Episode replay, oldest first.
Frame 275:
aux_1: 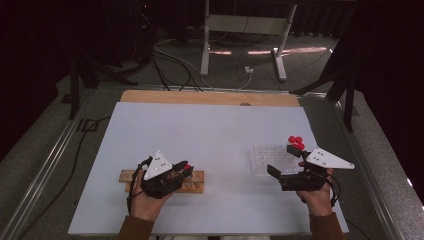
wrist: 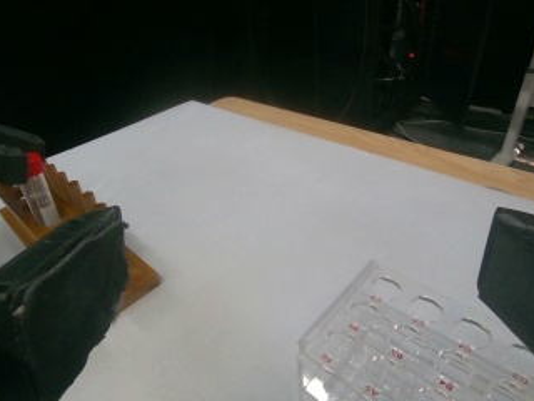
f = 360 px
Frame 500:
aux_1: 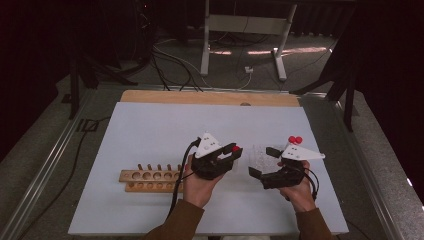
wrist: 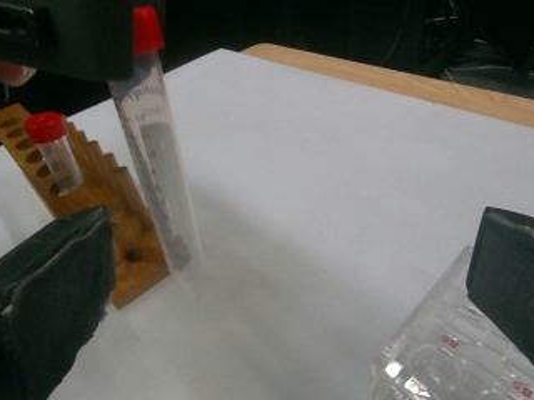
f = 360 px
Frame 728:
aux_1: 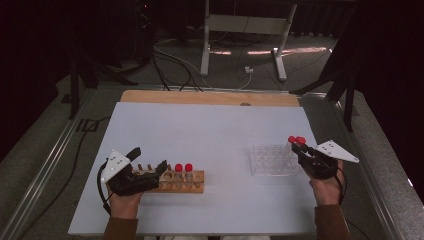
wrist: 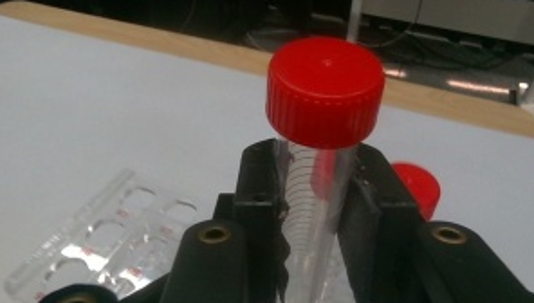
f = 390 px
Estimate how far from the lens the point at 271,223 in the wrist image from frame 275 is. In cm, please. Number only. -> 38.8
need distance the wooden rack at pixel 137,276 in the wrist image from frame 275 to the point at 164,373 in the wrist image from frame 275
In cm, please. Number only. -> 9.3
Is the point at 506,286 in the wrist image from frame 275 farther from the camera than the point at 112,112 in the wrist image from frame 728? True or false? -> false
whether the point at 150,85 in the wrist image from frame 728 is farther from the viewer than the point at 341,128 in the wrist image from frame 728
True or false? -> true
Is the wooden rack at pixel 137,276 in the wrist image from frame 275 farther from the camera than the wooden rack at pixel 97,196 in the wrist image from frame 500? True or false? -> true
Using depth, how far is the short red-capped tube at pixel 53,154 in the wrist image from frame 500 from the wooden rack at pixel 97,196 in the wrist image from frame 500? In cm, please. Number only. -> 3.6
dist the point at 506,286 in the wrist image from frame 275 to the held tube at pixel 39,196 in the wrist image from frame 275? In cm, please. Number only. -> 29.4
